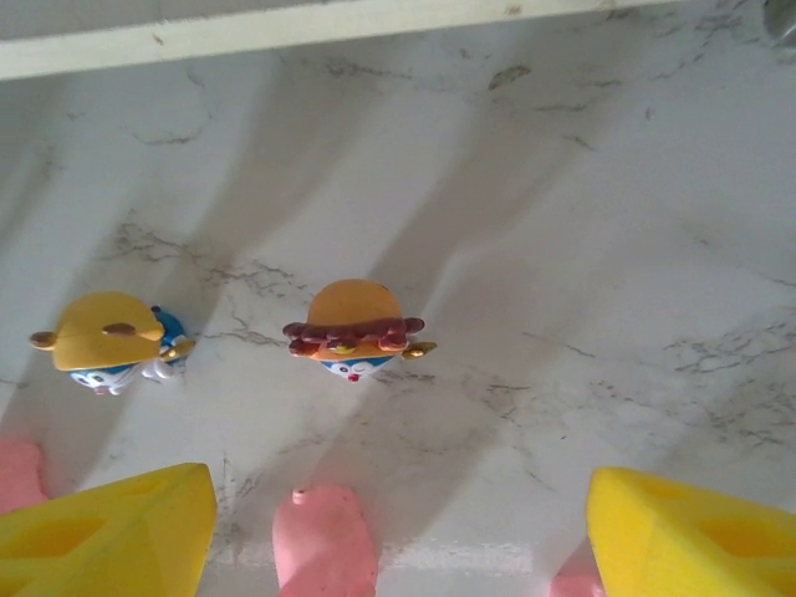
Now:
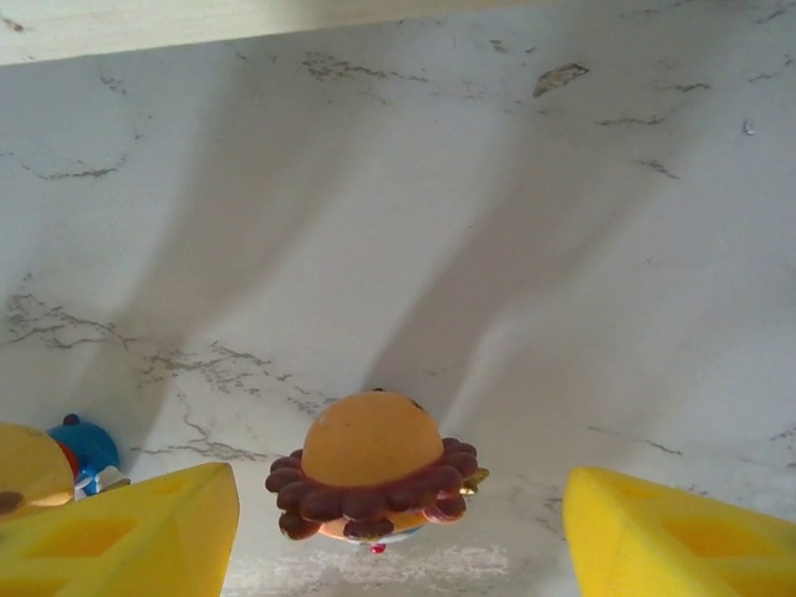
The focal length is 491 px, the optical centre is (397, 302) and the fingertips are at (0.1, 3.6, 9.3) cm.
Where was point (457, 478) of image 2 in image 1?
[402, 324]
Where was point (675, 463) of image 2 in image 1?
[589, 363]
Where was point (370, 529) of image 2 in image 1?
[342, 344]
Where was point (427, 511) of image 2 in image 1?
[381, 342]
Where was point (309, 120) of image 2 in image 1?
[327, 105]
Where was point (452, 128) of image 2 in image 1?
[428, 112]
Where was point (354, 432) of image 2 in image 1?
[338, 295]
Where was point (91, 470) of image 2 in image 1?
[169, 337]
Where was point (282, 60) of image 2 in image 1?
[311, 63]
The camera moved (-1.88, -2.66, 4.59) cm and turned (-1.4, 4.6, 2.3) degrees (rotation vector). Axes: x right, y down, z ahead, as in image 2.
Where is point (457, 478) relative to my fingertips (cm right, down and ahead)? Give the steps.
Same point in image 1: (402, 324)
Lens distortion: small
Corrected for the turn = (402, 324) rotated by (1.4, -4.6, -2.3) degrees = (363, 313)
Shift in y = 313 - 478 = -165 px
Pixels from centre = 313 - 302 = 11 px
Depth = (focal length × move down - pixels from centre × move ahead) / shift = (491 × (-2.66) - 11 × 4.59) / (-165) = (-1306.06 - 50.49) / (-165) = -1356.55 / (-165) = 8.2 cm
Right of the camera = (x - centre x) × depth / focal length = (457 - 397) × 8.2 / 491 = 1.0 cm
Down from the camera = (y - centre y) × depth / focal length = (478 - 302) × 8.2 / 491 = 2.9 cm
From the fingertips = (right, down, depth) - fingertips = (1.0, 2.9, 8.2) - (0.1, 3.6, 9.3) = (0.9, -0.7, -1.1) cm
Between the fingers? maybe
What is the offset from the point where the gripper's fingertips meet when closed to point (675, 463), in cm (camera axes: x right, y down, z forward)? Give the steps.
Same point in image 1: (589, 363)
Lens distortion: small
Corrected for the turn = (589, 363) rotated by (1.4, -4.6, -2.3) degrees = (546, 343)
Shift in x = 546 - 675 = -129 px
Pixels from centre = 546 - 397 = 149 px
Depth = (focal length × move right - pixels from centre × move ahead) / shift = (491 × (-1.88) - 149 × 4.59) / (-129) = (-923.08 - 683.91) / (-129) = -1606.99 / (-129) = 12.5 cm
Right of the camera = (x - centre x) × depth / focal length = (675 - 397) × 12.5 / 491 = 7.1 cm
Down from the camera = (y - centre y) × depth / focal length = (463 - 302) × 12.5 / 491 = 4.1 cm
From the fingertips = (right, down, depth) - fingertips = (7.1, 4.1, 12.5) - (0.1, 3.6, 9.3) = (7.0, 0.5, 3.2) cm
Between the fingers? no
